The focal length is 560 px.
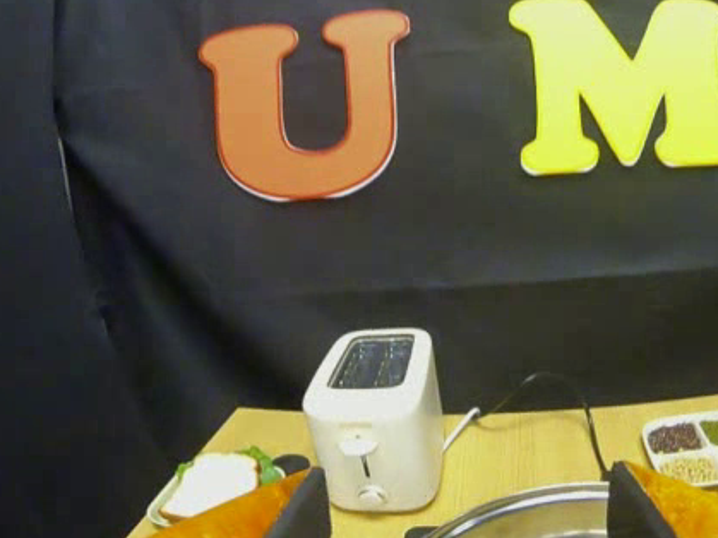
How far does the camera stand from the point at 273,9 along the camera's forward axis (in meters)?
0.719

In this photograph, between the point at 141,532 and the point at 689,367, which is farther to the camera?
the point at 689,367

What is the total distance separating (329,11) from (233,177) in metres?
0.305

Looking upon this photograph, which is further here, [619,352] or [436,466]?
[619,352]

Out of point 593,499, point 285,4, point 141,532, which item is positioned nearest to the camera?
point 593,499

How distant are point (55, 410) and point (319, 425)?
0.505 meters

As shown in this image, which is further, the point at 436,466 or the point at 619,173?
the point at 619,173

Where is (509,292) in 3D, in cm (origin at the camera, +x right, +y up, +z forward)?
(21.0, -3.8, 74.7)

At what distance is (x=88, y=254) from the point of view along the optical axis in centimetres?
83.4

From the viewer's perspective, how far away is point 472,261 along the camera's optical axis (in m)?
0.748

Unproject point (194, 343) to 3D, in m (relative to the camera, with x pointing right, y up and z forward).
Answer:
(-0.272, -0.137, 0.862)

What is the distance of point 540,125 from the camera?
68.5 cm

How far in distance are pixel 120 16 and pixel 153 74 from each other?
14.8 cm

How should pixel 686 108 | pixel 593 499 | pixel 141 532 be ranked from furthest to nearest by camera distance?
pixel 686 108 → pixel 141 532 → pixel 593 499

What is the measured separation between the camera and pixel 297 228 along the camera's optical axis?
78.5cm

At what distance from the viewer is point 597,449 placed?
1.934 ft

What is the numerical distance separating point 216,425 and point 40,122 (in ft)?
2.086

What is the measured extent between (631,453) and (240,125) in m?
0.726

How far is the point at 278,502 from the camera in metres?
0.130

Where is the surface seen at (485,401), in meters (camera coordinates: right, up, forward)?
(0.185, -0.230, 0.791)

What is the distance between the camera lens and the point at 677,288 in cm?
69.2

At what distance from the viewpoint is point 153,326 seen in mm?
858

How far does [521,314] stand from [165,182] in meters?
0.580
